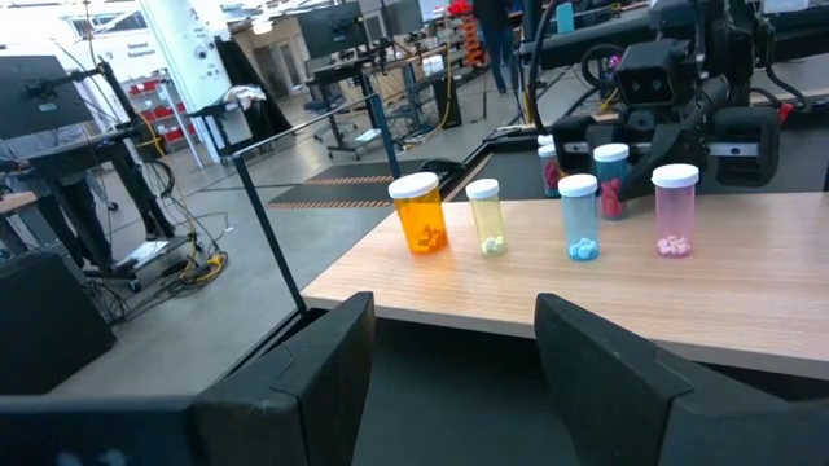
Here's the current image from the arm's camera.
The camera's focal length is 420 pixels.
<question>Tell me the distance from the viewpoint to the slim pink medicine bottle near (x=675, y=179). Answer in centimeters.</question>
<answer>The slim pink medicine bottle near (x=675, y=179) sits about 26.9 cm away.</answer>
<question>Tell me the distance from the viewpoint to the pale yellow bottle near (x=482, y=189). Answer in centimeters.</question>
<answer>The pale yellow bottle near (x=482, y=189) sits about 34.6 cm away.</answer>
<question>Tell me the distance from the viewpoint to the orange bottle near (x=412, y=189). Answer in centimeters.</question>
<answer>The orange bottle near (x=412, y=189) sits about 36.7 cm away.</answer>
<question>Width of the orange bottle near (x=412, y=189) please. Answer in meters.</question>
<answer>Looks like 0.039 m.</answer>
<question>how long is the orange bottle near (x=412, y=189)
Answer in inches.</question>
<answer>2.8 in, roughly.</answer>
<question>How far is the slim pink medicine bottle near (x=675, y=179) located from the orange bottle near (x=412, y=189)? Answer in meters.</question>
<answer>The distance is about 0.197 m.</answer>
